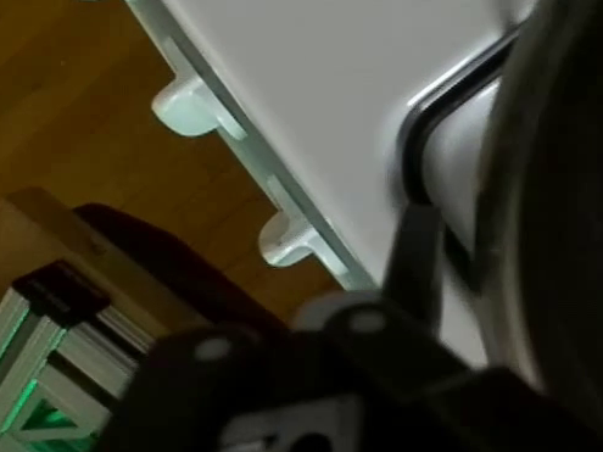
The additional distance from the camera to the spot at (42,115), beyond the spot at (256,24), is 113 centimeters.
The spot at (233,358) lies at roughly 11 centimeters from the camera.
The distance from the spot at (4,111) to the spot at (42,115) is 6 centimeters.
